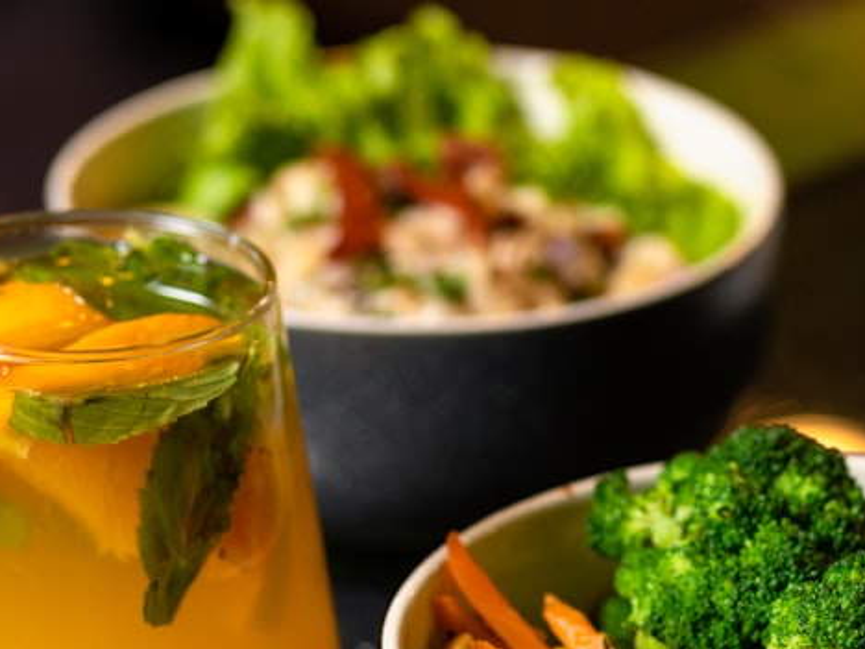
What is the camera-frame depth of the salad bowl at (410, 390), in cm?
86.0
